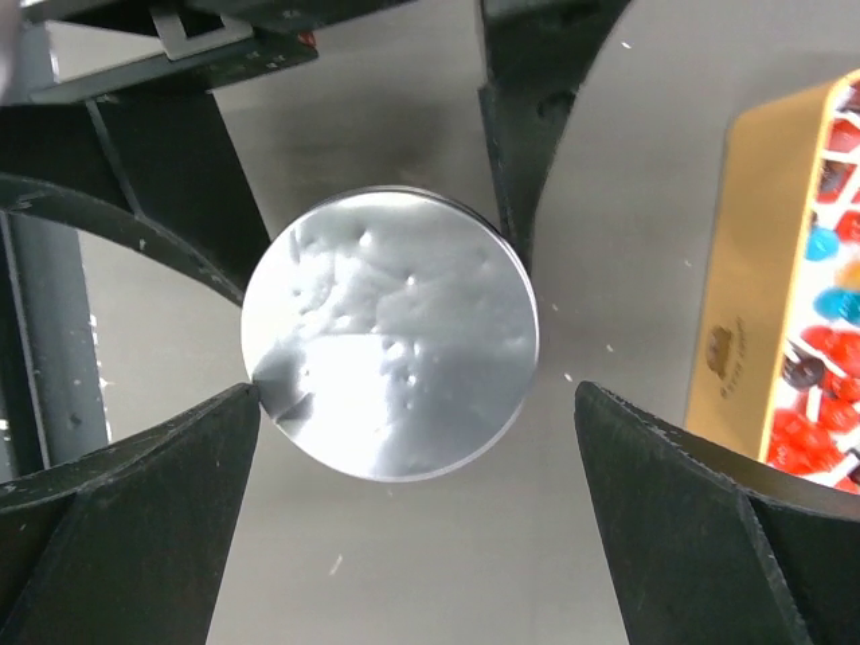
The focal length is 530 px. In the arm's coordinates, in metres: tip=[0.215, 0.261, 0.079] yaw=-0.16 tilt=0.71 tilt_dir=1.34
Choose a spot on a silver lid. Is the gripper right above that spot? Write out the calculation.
Silver lid: pixel (390, 312)
Spot straight below the gripper: (416, 398)
Error right in the picture ≈ -0.007 m
Error up in the picture ≈ 0.025 m
Picture right, in the arm's axes = (cos(yaw), sin(yaw)) = (cos(-0.16), sin(-0.16)) = (0.987, -0.159)
Picture up, in the arm's axes = (-sin(yaw), cos(yaw)) = (0.159, 0.987)
Move = error right · picture right + error up · picture up = -0.007 · (0.987, -0.159) + 0.025 · (0.159, 0.987) = (-0.003, 0.026) m
Goal = tip + move = (0.215, 0.261) + (-0.003, 0.026) = (0.212, 0.287) m
Distance to move = √((-0.003)² + 0.026²) = 0.026 m
Lined up (within 0.02 m)? 0.026 ≥ 0.02, so no
